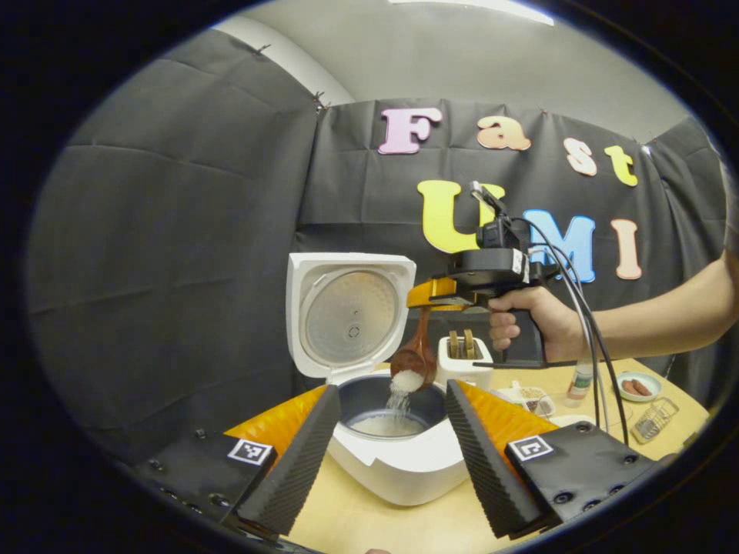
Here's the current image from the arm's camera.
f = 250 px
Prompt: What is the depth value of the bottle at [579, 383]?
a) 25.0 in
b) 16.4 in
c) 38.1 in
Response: b

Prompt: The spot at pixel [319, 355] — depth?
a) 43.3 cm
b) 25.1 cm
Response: a

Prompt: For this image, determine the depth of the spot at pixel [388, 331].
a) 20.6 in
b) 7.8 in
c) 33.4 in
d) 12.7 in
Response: a

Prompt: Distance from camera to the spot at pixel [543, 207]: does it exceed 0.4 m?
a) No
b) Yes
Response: b

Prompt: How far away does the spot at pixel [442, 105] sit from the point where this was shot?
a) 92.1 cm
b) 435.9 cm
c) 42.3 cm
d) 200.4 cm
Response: a

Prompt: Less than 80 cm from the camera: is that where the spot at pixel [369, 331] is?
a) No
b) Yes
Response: b

